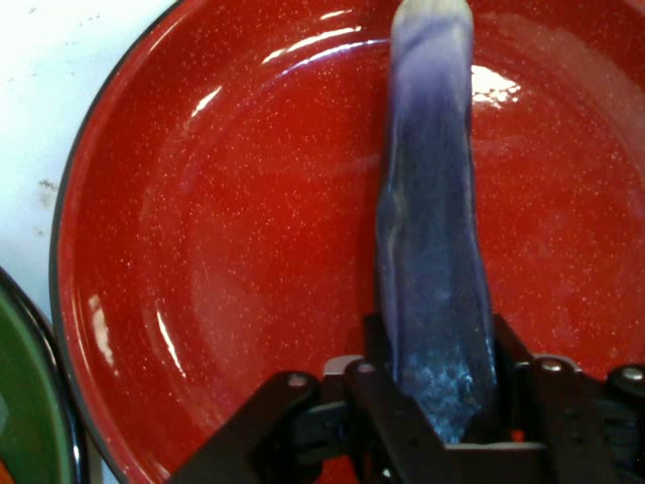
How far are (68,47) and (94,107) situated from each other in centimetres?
6.8

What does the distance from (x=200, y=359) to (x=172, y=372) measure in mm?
10

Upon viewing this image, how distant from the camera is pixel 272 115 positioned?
0.245 m

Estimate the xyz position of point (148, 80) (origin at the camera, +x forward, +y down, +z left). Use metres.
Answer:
(0.220, -0.058, 0.063)

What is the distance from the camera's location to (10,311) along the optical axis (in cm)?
20.3

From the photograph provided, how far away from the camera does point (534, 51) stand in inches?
9.63

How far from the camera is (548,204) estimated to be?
0.234 meters

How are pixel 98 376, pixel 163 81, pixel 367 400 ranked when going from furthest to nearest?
1. pixel 163 81
2. pixel 98 376
3. pixel 367 400

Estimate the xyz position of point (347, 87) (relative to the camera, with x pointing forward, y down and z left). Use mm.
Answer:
(249, -63, -10)

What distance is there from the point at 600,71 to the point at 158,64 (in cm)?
16.7

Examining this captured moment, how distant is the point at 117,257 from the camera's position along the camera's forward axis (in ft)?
0.711

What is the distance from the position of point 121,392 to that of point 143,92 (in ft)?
0.344

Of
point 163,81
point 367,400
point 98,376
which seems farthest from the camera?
point 163,81

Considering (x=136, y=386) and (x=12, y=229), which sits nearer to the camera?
(x=136, y=386)

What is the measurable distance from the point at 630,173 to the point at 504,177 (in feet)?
0.155

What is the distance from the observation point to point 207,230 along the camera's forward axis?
233 millimetres

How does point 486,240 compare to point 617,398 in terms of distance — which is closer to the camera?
point 617,398

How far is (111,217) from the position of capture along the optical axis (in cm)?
21.7

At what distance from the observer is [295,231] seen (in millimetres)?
233

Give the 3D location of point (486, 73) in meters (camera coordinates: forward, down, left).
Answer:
(0.249, -0.068, -0.066)

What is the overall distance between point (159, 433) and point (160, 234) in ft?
0.237

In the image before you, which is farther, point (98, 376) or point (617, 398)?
point (98, 376)

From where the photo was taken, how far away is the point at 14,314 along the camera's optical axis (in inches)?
8.00
